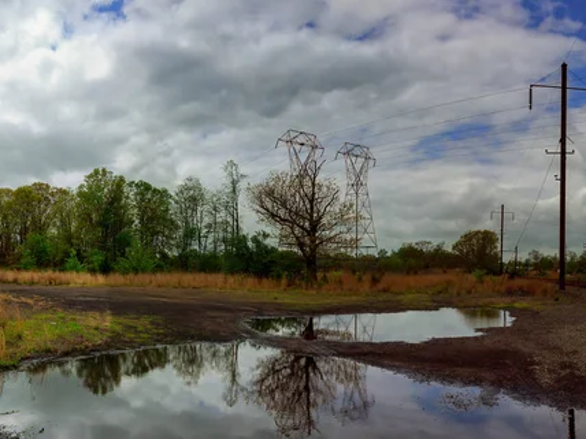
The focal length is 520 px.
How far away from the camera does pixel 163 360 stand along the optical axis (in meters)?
13.5

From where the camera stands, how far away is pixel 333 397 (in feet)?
33.1

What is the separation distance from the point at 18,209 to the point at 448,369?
229 ft

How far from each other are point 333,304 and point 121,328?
1397 centimetres

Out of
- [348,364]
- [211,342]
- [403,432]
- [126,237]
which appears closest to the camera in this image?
[403,432]

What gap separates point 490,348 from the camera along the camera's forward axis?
14.3 metres

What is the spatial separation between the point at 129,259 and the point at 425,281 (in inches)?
1038

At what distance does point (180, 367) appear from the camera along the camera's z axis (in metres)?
12.9

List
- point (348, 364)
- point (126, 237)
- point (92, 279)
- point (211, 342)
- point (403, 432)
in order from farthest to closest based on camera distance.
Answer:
point (126, 237)
point (92, 279)
point (211, 342)
point (348, 364)
point (403, 432)

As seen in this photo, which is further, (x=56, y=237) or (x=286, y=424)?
(x=56, y=237)

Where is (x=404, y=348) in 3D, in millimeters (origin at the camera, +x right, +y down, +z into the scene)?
(3236, 3726, 14962)

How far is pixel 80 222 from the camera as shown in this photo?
6217 centimetres

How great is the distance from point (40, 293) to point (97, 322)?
12.5 meters

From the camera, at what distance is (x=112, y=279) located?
40.4 meters

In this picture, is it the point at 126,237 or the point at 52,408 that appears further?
the point at 126,237

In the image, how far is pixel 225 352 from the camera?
48.4 feet

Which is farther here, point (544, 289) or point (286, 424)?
point (544, 289)

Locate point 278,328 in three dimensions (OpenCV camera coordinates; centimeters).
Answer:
(-52, 409, 1955)

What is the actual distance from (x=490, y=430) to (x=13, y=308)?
634 inches

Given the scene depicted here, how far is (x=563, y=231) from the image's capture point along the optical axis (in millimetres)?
30662

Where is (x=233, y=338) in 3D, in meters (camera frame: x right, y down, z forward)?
(-1.88, 3.79, 16.76)

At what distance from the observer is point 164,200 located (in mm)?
67243

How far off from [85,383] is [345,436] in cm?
596
